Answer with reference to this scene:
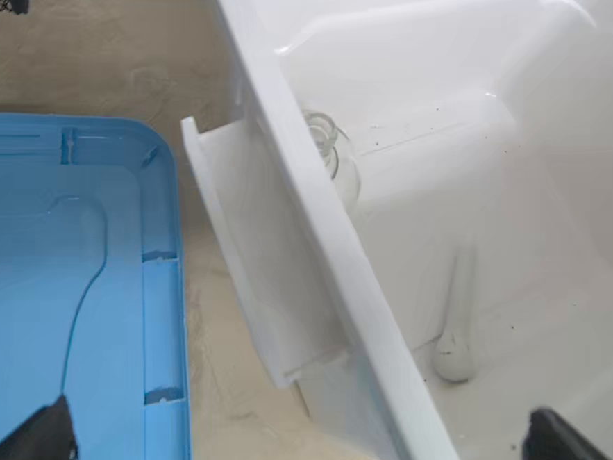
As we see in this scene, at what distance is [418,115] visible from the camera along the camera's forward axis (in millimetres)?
398

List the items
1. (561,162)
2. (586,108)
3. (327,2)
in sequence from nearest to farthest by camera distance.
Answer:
(327,2), (586,108), (561,162)

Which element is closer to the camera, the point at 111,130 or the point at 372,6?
the point at 372,6

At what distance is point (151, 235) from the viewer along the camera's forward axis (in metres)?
0.299

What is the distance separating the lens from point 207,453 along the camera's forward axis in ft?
0.906

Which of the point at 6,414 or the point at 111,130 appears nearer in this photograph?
the point at 6,414

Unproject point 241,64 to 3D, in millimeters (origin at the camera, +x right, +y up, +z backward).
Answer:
(-23, 55, -159)

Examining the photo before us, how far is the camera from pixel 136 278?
0.288 meters

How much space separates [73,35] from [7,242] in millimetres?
155

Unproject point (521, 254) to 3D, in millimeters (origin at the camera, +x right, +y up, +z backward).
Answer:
(170, -16, -379)

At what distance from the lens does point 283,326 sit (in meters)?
0.155

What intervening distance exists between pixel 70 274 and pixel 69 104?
0.380ft

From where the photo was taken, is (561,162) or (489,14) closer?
(489,14)

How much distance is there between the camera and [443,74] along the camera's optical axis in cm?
36.9

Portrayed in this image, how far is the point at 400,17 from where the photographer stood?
0.907 ft

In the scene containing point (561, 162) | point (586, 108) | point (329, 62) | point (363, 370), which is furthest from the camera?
point (561, 162)

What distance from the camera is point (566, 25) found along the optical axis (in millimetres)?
356

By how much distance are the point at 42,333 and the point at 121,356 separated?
0.145 ft

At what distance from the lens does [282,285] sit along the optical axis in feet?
0.522

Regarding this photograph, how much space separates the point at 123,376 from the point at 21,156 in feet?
0.475

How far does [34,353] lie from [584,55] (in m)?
0.426

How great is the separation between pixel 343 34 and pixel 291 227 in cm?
14.7

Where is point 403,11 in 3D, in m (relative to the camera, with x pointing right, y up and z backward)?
(0.059, 0.126, -0.273)
